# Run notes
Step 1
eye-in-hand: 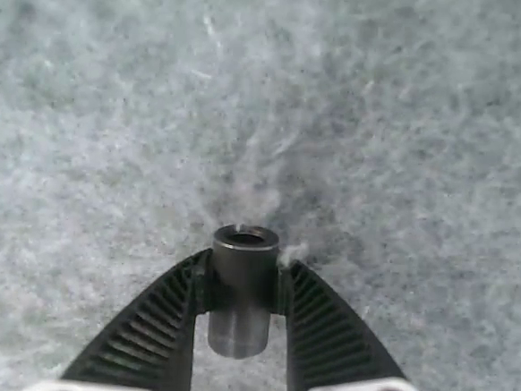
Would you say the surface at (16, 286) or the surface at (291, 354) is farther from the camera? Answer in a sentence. As for the surface at (16, 286) and the surface at (291, 354), the farther away is the surface at (16, 286).
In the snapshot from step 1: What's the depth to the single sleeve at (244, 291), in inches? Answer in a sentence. In camera coordinates, the single sleeve at (244, 291) has a depth of 4.5 in.
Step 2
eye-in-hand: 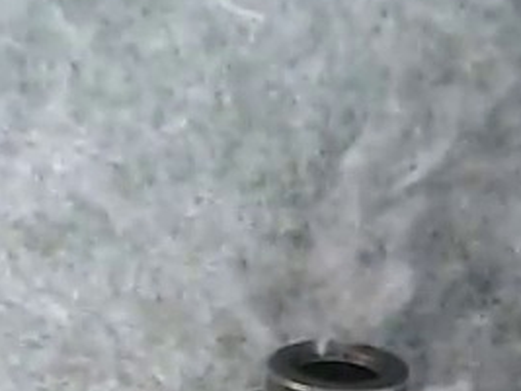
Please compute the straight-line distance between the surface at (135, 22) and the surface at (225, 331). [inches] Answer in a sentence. The straight-line distance between the surface at (135, 22) and the surface at (225, 331) is 1.8 in.
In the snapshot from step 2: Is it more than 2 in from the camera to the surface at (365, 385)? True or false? True
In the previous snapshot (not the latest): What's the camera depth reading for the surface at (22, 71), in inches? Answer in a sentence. The camera sees the surface at (22, 71) at a depth of 4.8 in.
